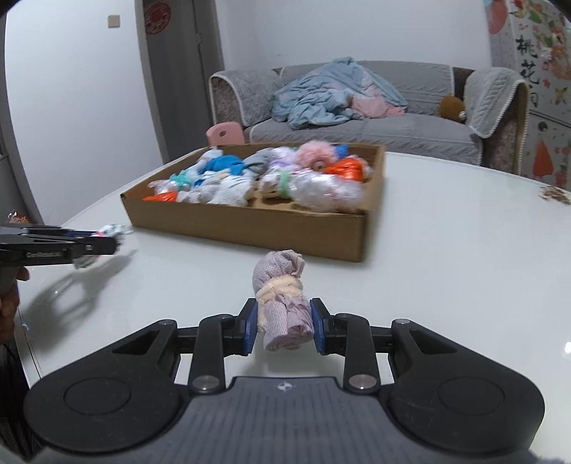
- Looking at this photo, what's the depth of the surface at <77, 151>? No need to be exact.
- About 0.96 m.
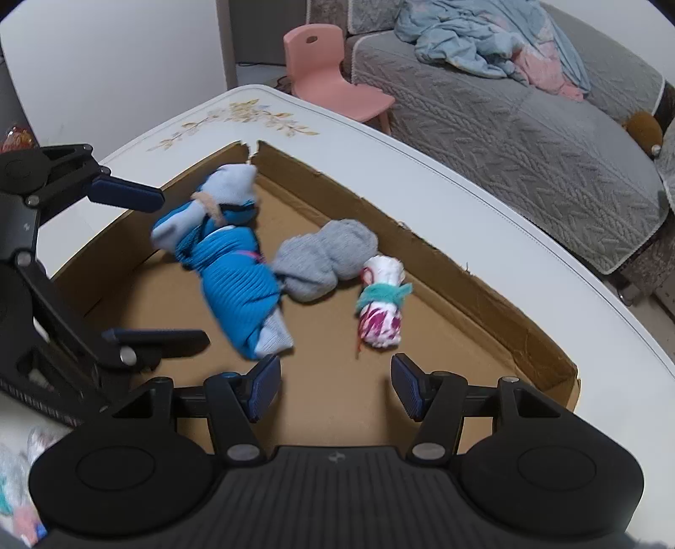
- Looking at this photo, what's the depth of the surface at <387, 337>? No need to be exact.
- About 0.19 m.
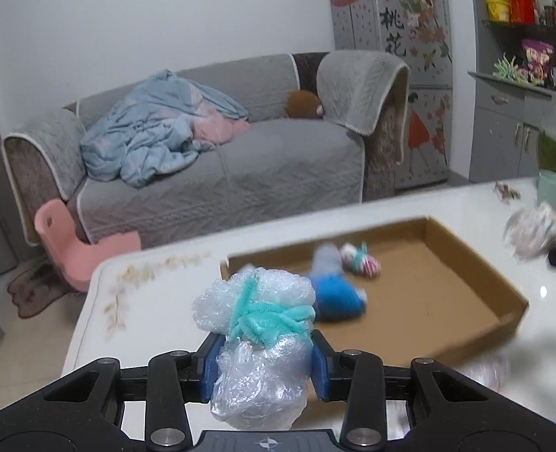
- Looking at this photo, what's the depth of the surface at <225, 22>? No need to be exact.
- About 1.55 m.
